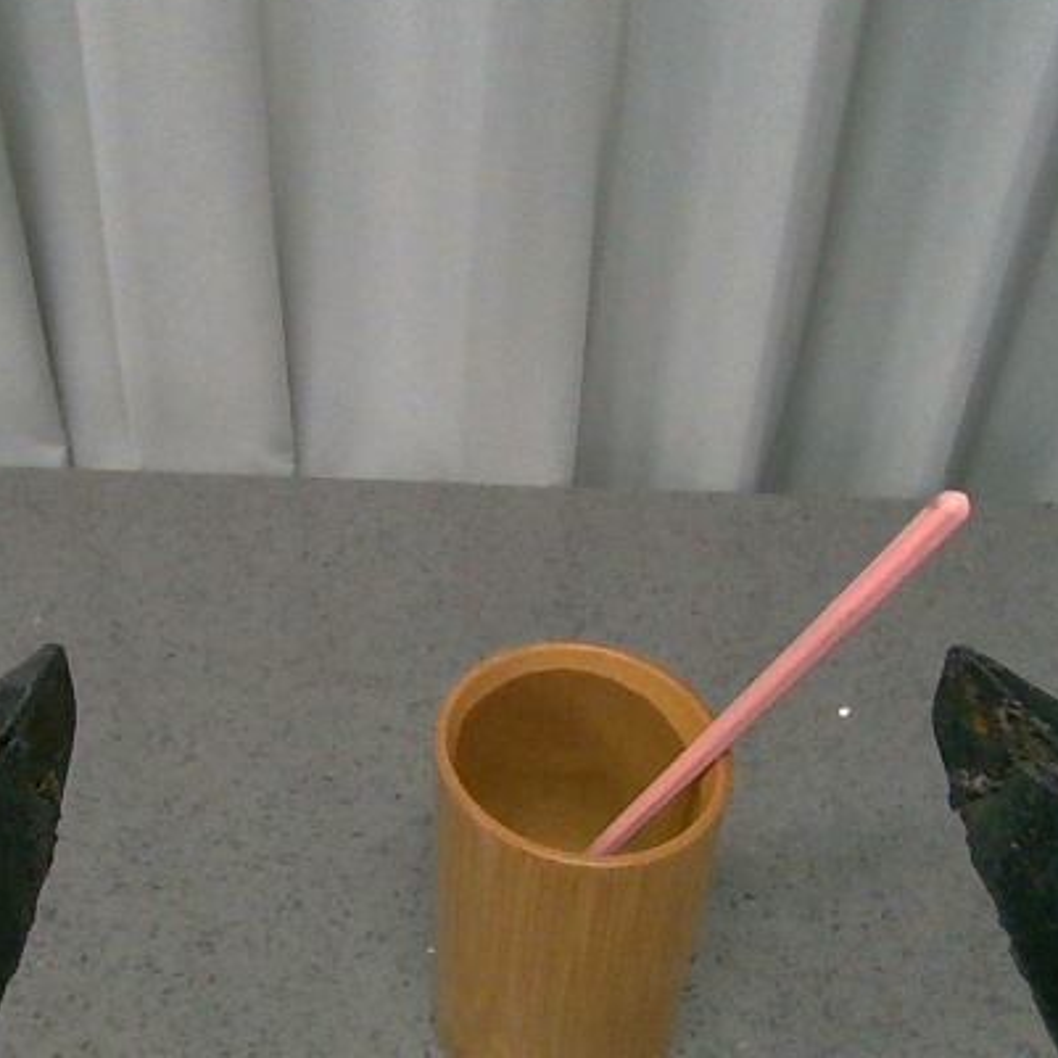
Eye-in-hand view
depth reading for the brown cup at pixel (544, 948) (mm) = 278
